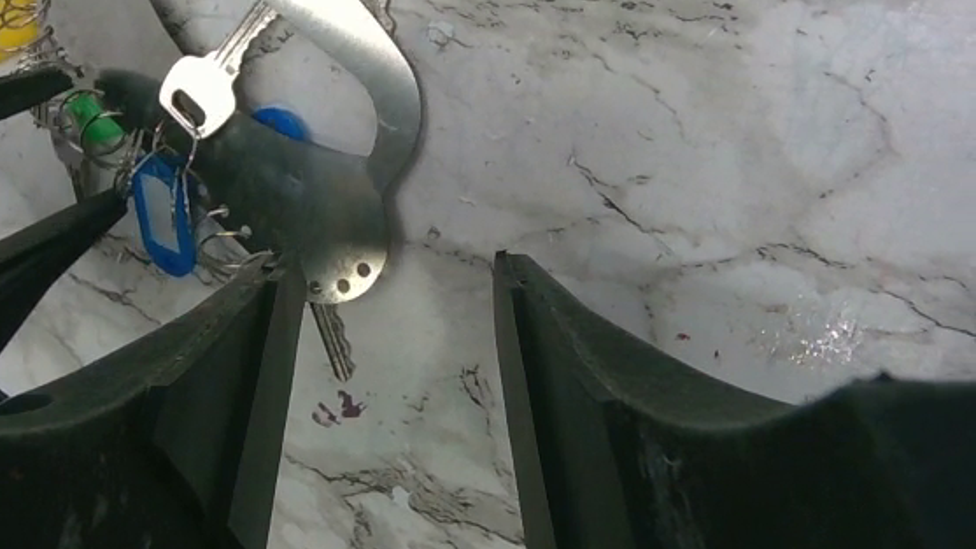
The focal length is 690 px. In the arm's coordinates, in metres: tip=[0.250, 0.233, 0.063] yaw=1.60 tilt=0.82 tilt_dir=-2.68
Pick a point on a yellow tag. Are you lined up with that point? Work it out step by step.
Yellow tag: at (0, 27)
Where the gripper would land, going straight down: (473, 225)
Error right in the picture ≈ -0.185 m
Error up in the picture ≈ 0.064 m
Picture right, in the arm's axes = (cos(yaw), sin(yaw)) = (cos(1.60), sin(1.60)) = (-0.029, 1.000)
Picture up, in the arm's axes = (-sin(yaw), cos(yaw)) = (-1.000, -0.029)
Move = error right * picture right + error up * picture up = -0.185 * (-0.029, 1.000) + 0.064 * (-1.000, -0.029) = (-0.059, -0.187) m
Target = tip + move = (0.250, 0.233) + (-0.059, -0.187) = (0.191, 0.046) m
Distance to move = sqrt((-0.059)^2 + (-0.187)^2) = 0.196 m
Lined up (within 0.02 m)? 0.196 >= 0.02, so no
